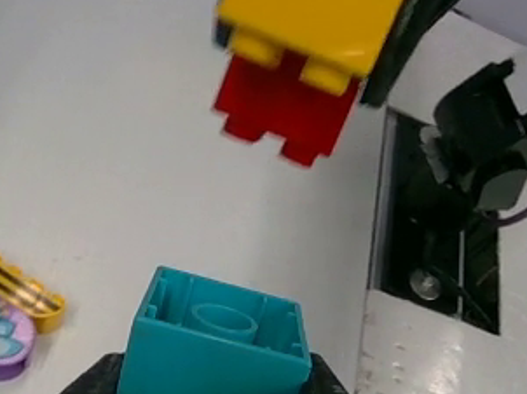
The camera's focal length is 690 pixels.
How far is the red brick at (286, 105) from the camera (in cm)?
16.7
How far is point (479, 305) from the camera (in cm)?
58.3
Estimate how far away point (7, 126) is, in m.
0.498
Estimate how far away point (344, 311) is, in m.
0.532
